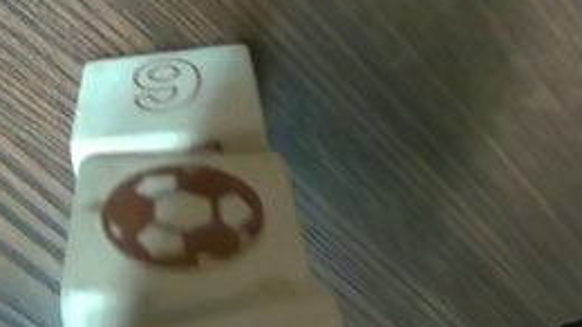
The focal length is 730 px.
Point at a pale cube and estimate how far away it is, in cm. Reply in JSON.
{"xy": [186, 236], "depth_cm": 9.3}
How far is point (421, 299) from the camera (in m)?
0.175
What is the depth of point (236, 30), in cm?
13.5
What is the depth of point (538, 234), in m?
0.167
